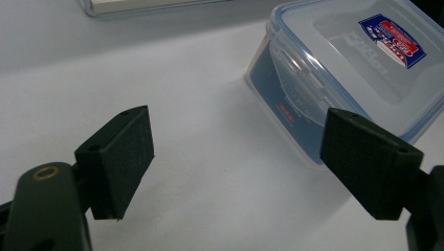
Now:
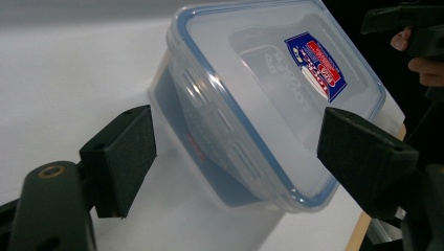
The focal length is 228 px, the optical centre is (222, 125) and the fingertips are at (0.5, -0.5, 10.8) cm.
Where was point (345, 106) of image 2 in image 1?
[424, 73]
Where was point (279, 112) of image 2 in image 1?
[360, 74]
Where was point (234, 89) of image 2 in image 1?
[321, 58]
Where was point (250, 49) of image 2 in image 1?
[331, 31]
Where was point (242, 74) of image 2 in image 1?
[327, 49]
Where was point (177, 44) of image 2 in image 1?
[275, 31]
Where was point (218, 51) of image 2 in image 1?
[307, 34]
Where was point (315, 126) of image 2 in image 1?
[395, 86]
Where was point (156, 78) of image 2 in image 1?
[252, 64]
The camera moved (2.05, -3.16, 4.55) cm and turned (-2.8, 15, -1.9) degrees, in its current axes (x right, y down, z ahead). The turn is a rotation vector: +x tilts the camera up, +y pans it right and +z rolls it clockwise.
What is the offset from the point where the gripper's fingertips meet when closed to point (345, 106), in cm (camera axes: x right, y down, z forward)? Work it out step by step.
In image 1: (424, 73)
Lens distortion: small
Corrected for the turn = (424, 73) rotated by (2.8, -15, 1.9) degrees = (339, 76)
Shift in y = 76 - 106 = -30 px
Pixels from centre = 76 - 125 = -49 px
Depth = (focal length * move down - pixels from centre * move ahead) / shift = (228 * (-3.16) - (-49) * 4.55) / (-30) = (-720.48 - (-222.95)) / (-30) = -497.53 / (-30) = 16.6 cm
Right of the camera = (x - centre x) * depth / focal length = (345 - 222) * 16.6 / 228 = 9.0 cm
Down from the camera = (y - centre y) * depth / focal length = (106 - 125) * 16.6 / 228 = -1.4 cm
Offset = (right, down, depth) - fingertips = (9.0, -1.4, 16.6) - (0.5, -0.5, 10.8) = (8.5, -0.9, 5.8) cm
Between the fingers? no
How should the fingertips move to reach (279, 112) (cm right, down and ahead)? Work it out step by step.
In image 1: (360, 74)
Lens distortion: small
Corrected for the turn = (360, 74) rotated by (2.8, -15, 1.9) degrees = (291, 72)
Shift in y = 72 - 112 = -40 px
Pixels from centre = 72 - 125 = -53 px
Depth = (focal length * move down - pixels from centre * move ahead) / shift = (228 * (-3.16) - (-53) * 4.55) / (-40) = (-720.48 - (-241.15)) / (-40) = -479.33 / (-40) = 12.0 cm
Right of the camera = (x - centre x) * depth / focal length = (279 - 222) * 12.0 / 228 = 3.0 cm
Down from the camera = (y - centre y) * depth / focal length = (112 - 125) * 12.0 / 228 = -0.7 cm
Offset = (right, down, depth) - fingertips = (3.0, -0.7, 12.0) - (0.5, -0.5, 10.8) = (2.5, -0.2, 1.2) cm
Between the fingers? maybe
